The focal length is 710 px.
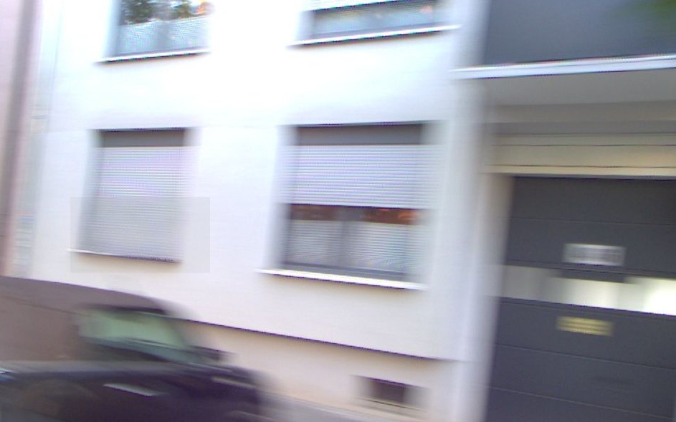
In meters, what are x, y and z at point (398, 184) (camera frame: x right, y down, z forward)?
(0.73, -0.30, 8.93)

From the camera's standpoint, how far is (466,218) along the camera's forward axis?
332 inches

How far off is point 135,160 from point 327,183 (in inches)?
137

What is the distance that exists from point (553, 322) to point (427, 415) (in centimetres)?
182

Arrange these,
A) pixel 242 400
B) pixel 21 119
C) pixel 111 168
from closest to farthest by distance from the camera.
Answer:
pixel 242 400
pixel 111 168
pixel 21 119

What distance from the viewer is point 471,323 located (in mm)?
8579

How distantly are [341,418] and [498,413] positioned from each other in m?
1.91

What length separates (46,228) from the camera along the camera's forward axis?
11.7 metres

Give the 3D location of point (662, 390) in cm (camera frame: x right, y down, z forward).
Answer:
(352, 188, 779)

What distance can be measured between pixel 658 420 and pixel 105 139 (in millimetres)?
8806

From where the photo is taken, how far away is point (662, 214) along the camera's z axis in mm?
8111

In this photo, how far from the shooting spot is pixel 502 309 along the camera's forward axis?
8723mm

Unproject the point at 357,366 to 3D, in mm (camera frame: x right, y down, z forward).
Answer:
(238, 1883, 8806)

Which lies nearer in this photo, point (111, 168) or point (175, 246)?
point (175, 246)

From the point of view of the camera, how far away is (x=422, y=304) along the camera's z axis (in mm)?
8404

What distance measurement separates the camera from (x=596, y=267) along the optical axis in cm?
833

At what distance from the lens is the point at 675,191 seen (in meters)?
8.11

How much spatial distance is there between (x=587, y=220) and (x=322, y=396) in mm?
3787

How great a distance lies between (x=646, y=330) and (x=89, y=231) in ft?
27.0

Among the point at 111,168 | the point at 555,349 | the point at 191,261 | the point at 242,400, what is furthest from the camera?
the point at 111,168

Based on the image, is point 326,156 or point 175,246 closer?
point 326,156

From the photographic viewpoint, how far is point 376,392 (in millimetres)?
8794

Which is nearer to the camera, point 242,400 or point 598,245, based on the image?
point 242,400
